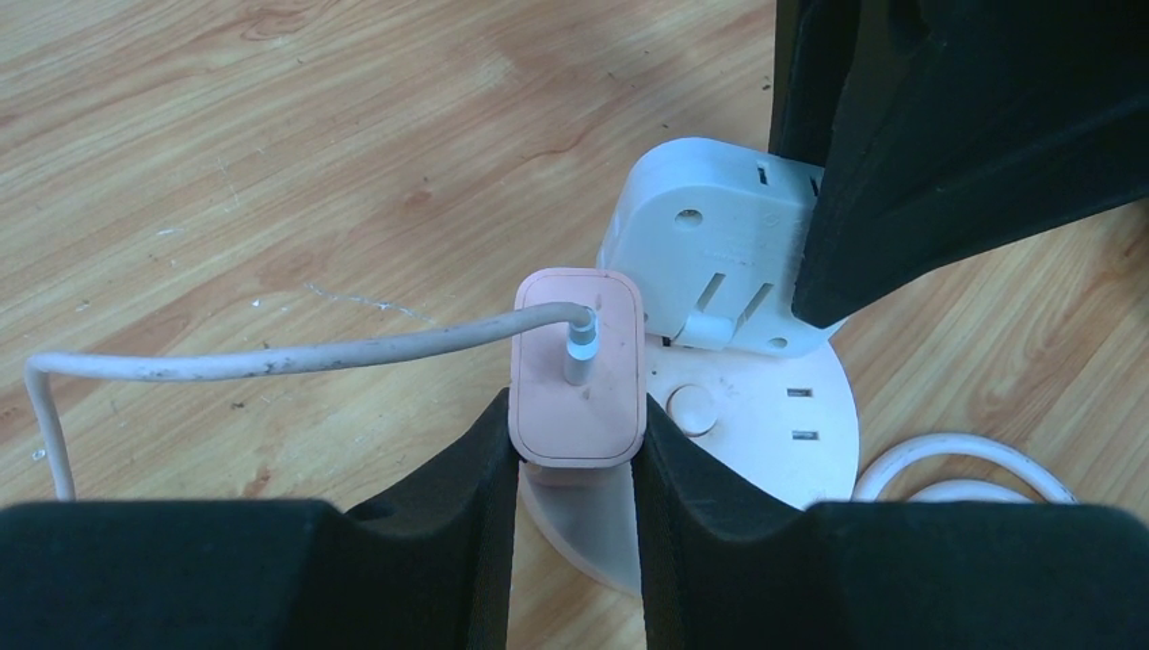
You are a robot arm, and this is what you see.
how wide the plug seen at (576, 423) is (centimeters)? Tell me briefly. Somewhere near 2.7cm.
Depth reading at the plug seen at (576, 423) (centimeters)? Tell me briefly. Approximately 11.4cm.
What's the span of the plug seen at (576, 423) along its longest direction (centimeters)? Answer in a sentence. My estimate is 4.2cm.
